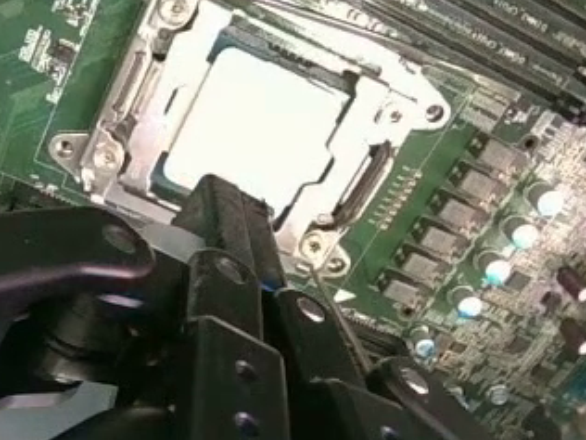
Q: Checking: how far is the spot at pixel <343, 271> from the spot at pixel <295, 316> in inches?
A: 5.0 inches
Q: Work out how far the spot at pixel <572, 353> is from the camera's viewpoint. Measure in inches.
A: 11.0 inches
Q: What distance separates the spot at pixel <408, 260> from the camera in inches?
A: 9.6 inches
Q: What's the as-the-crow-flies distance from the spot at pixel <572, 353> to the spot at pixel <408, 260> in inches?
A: 3.2 inches
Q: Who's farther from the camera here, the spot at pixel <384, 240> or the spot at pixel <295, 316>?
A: the spot at pixel <384, 240>
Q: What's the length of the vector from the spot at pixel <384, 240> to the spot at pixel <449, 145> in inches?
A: 1.4 inches
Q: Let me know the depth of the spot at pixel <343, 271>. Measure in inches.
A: 9.8 inches
